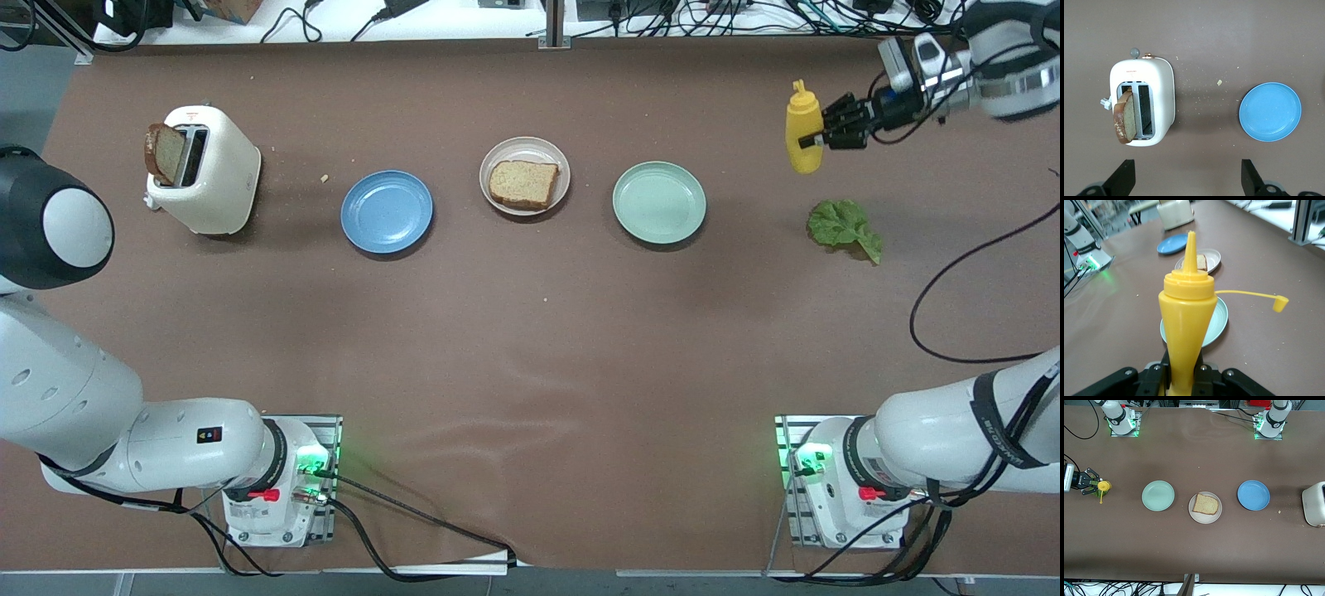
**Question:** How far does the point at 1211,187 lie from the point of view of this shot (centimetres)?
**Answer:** 66.9 centimeters.

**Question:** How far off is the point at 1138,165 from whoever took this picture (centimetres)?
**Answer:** 66.8 centimeters.

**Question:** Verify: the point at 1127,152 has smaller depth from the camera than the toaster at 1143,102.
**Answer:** No.

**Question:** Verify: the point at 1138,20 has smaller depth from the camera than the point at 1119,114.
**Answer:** No.

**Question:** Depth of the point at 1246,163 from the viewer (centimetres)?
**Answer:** 14.0 centimeters.

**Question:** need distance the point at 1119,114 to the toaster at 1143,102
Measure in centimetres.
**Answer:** 11.0 centimeters.

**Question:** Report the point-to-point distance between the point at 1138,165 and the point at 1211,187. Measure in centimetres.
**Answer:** 27.8 centimeters.

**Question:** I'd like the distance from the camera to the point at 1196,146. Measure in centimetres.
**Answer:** 63.7 centimeters.

